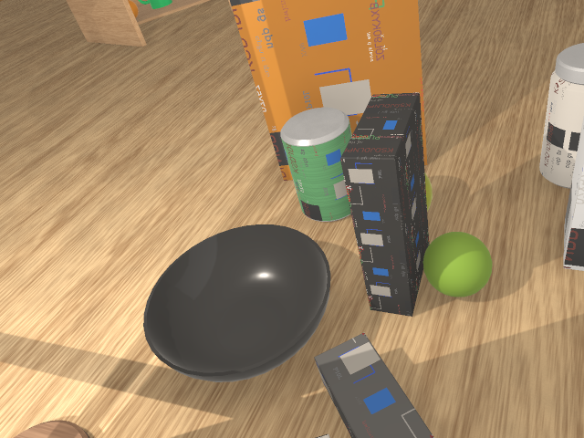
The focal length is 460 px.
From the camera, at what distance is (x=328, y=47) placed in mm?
488

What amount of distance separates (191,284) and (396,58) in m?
0.316

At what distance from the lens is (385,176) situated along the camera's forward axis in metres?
0.314

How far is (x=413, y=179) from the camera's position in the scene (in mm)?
366

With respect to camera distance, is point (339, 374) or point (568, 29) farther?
point (568, 29)

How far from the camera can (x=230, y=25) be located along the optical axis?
48.63 inches

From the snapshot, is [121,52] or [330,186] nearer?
[330,186]

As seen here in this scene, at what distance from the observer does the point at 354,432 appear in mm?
305

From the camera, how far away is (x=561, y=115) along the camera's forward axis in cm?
43.6

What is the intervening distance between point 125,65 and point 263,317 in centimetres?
97.0

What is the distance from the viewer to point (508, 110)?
616 mm

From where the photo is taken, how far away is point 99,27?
1.352 metres

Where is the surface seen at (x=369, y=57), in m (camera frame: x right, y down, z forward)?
(0.082, -0.171, 0.489)

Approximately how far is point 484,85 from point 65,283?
0.635m

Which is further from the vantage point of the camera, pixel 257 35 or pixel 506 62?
pixel 506 62

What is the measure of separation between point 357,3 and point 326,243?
0.805 ft

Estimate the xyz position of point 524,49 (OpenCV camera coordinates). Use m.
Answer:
(0.371, -0.270, 0.738)

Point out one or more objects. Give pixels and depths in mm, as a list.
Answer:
- ball (457, 264): 376 mm
- bowl (238, 303): 461 mm
- can (318, 161): 473 mm
- box (389, 200): 327 mm
